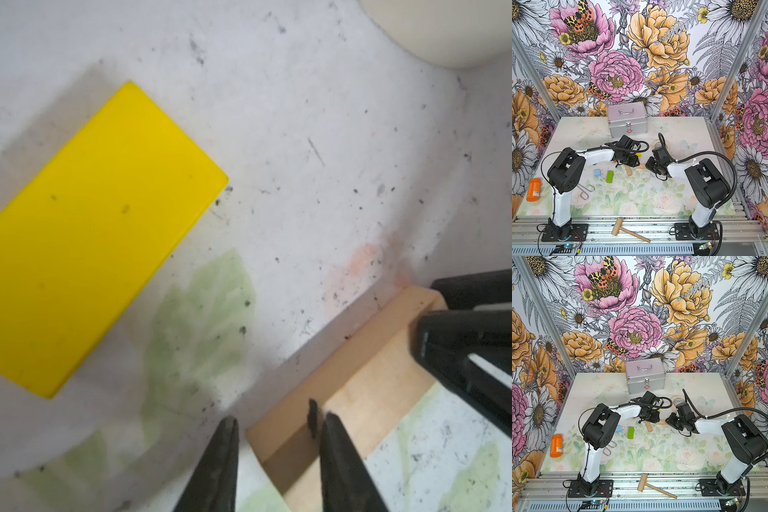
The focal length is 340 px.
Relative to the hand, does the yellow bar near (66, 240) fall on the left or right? Left.
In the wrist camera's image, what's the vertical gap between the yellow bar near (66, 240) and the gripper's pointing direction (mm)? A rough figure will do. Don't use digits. Up fifty-seven millimetres.
